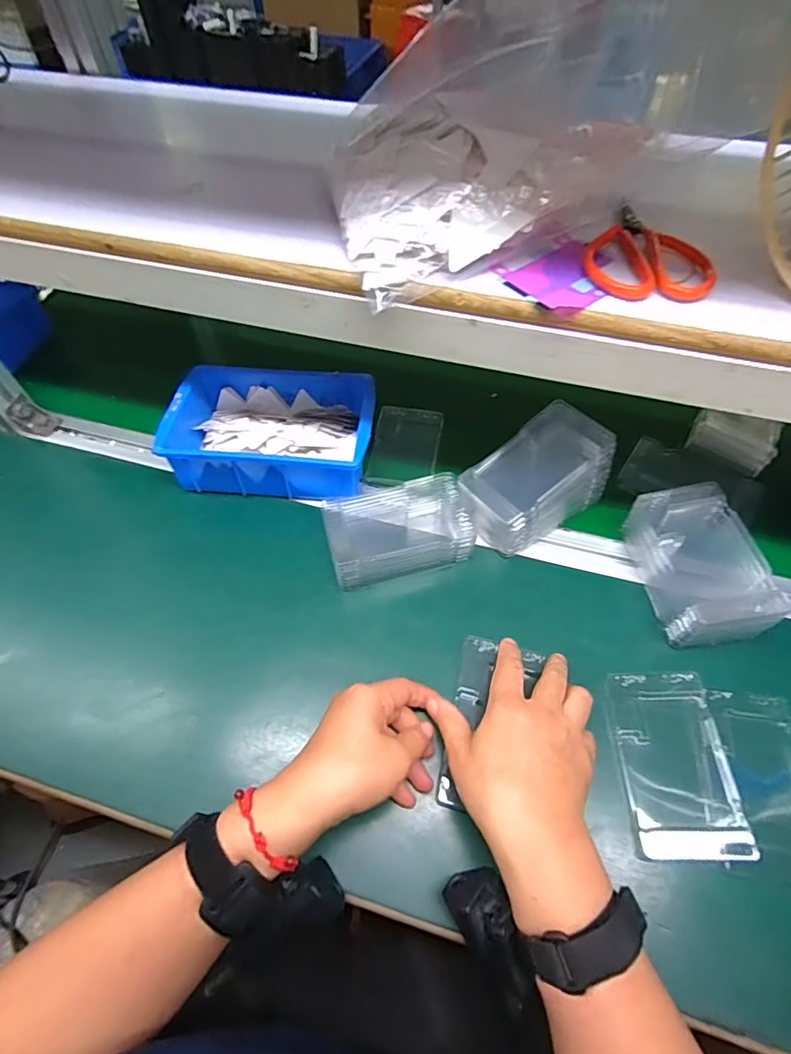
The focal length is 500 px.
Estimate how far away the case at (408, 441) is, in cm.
55.7
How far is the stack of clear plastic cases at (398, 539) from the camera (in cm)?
47.5
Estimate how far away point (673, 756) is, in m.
0.369
